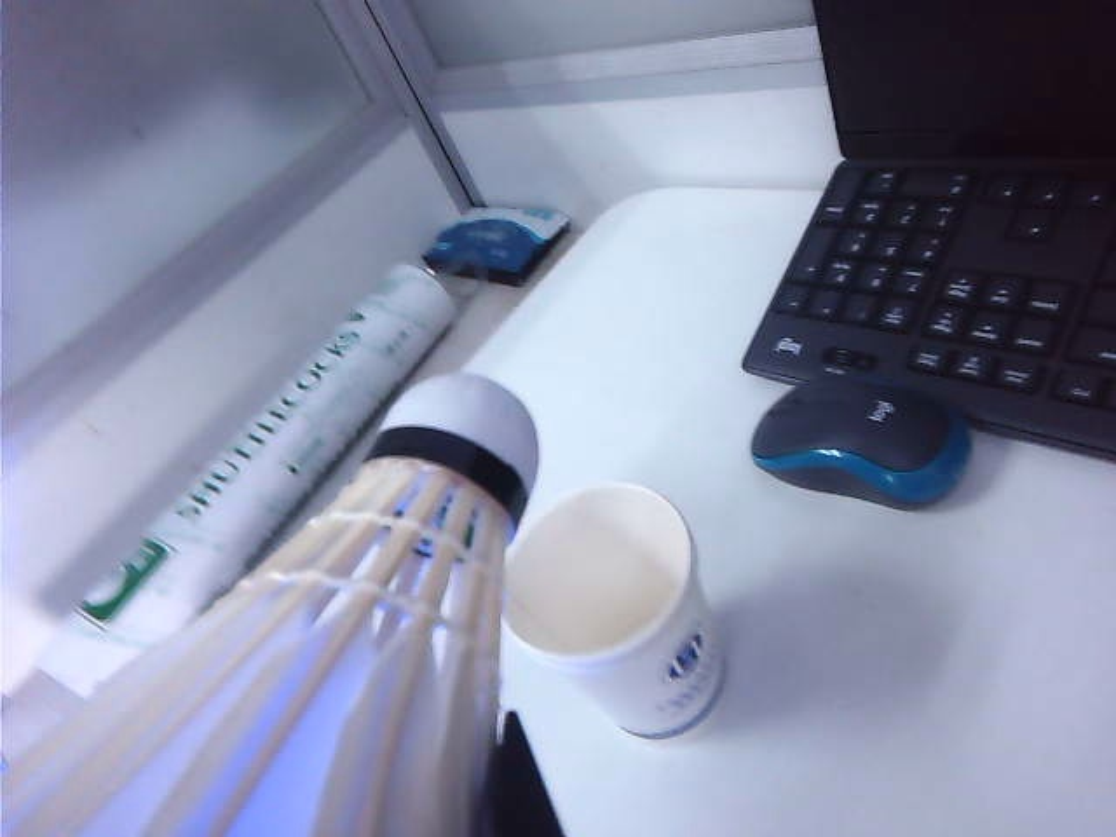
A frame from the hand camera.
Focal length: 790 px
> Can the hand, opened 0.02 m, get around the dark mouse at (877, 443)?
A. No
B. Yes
A. No
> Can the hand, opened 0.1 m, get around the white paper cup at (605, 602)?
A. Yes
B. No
A. Yes
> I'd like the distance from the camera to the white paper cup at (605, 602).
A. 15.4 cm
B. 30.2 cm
B. 30.2 cm
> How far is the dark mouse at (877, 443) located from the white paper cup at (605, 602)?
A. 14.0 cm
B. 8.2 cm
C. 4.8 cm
A. 14.0 cm
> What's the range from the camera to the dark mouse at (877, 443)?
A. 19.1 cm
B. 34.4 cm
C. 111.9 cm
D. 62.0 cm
B. 34.4 cm
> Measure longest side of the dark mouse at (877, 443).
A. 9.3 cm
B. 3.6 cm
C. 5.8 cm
A. 9.3 cm
